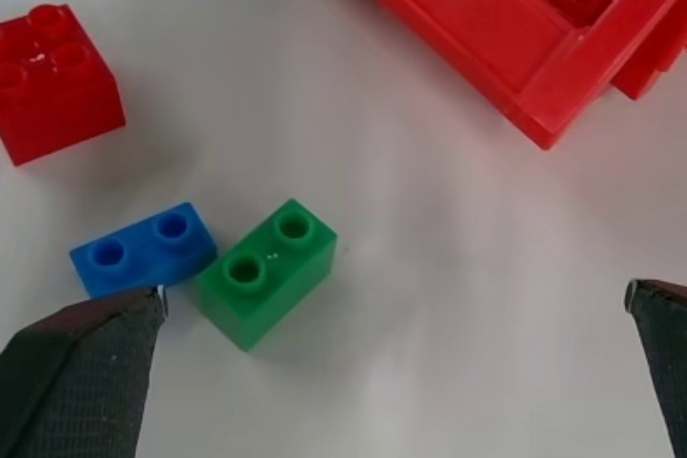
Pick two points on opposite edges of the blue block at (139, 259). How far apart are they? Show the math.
Actual size ~ 3.1 cm
Endpoints: (84, 283), (207, 232)
Size in pixels = sqrt((207 - 84)**2 + (283 - 232)**2) = 133 px
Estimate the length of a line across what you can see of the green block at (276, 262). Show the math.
Actual size ~ 3.7 cm
Endpoints: (214, 322), (319, 221)
Size in pixels = sqrt((319 - 214)**2 + (322 - 221)**2) = 146 px
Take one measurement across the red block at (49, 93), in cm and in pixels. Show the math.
Actual size ~ 3.8 cm
Endpoints: (13, 21), (74, 143)
Size in pixels = sqrt((74 - 13)**2 + (143 - 21)**2) = 136 px
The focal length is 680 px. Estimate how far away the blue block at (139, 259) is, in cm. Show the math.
Distance = focal length * actual size / size in pixels = 680 * 3.1 / 133 = 15.8 cm
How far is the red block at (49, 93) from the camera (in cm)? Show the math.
Distance = focal length * actual size / size in pixels = 680 * 3.8 / 136 = 19.0 cm
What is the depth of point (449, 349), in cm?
18.1
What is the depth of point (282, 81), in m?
0.22
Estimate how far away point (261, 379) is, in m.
0.17
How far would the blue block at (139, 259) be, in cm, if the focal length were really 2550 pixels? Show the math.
Distance = focal length * actual size / size in pixels = 2550 * 3.1 / 133 = 59.4 cm
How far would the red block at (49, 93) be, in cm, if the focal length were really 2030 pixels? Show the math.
Distance = focal length * actual size / size in pixels = 2030 * 3.8 / 136 = 56.7 cm
